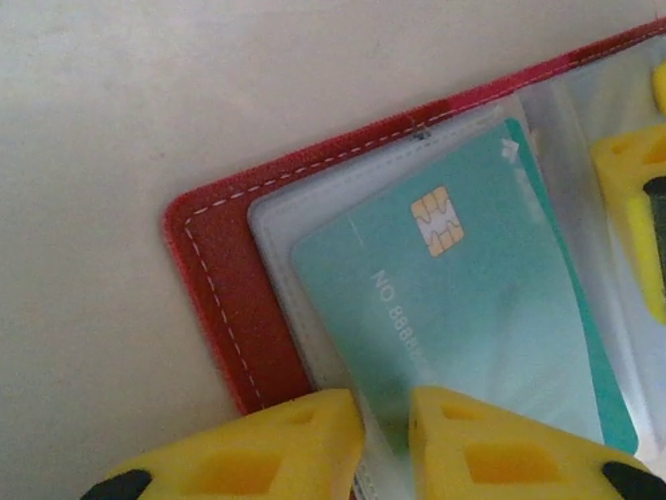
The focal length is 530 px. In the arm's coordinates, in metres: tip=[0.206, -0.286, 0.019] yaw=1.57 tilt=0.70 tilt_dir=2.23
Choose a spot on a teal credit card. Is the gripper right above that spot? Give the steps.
Teal credit card: pixel (472, 284)
Where the gripper would land: (374, 412)
Offset right in the picture ~ 0.021 m
Offset up in the picture ~ 0.021 m
Picture right, in the arm's axes = (cos(yaw), sin(yaw)) = (cos(1.57), sin(1.57)) = (0.001, 1.000)
Picture up, in the arm's axes = (-sin(yaw), cos(yaw)) = (-1.000, 0.001)
Move = offset right * picture right + offset up * picture up = 0.021 * (0.001, 1.000) + 0.021 * (-1.000, 0.001) = (-0.021, 0.021) m
New position = tip + move = (0.206, -0.286) + (-0.021, 0.021) = (0.185, -0.265) m
Length of the move = sqrt((-0.021)**2 + 0.021**2) = 0.030 m
Lined up (within 0.02 m)? 0.030 >= 0.02, so no
